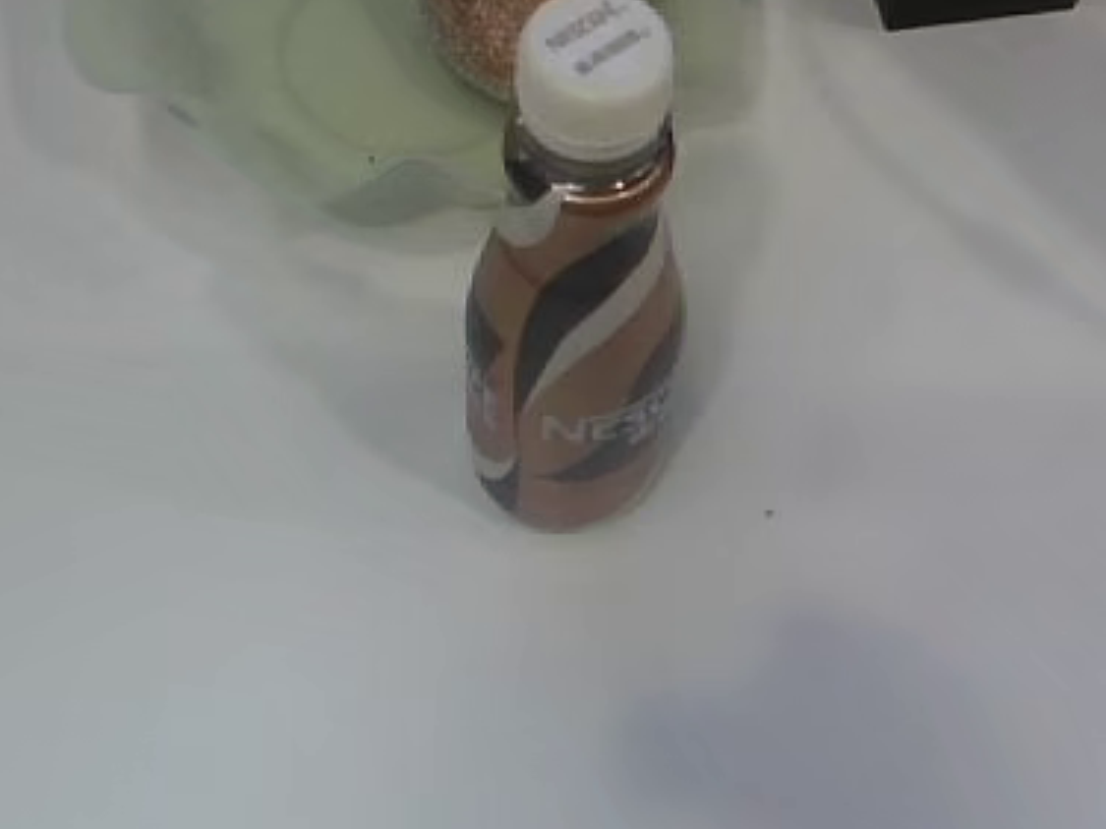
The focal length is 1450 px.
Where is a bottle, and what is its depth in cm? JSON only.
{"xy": [576, 299], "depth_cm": 33.3}
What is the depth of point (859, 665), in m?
0.42
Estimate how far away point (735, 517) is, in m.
0.43
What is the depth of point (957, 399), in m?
0.45
